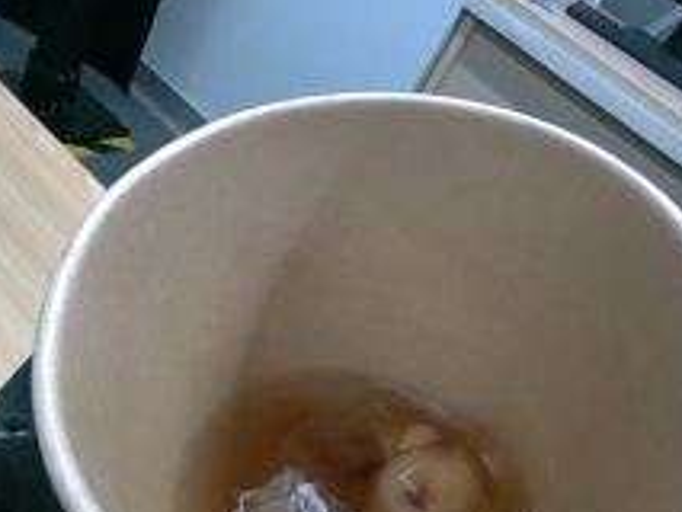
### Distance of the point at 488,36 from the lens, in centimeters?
Close to 142 centimeters.

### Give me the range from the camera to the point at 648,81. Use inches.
54 inches, roughly.

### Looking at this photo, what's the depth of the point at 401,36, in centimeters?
The depth is 150 centimeters.

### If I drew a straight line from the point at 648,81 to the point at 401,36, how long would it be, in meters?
0.49 meters or so.

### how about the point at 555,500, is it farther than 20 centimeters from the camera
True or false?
false

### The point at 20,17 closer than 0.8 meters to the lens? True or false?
false

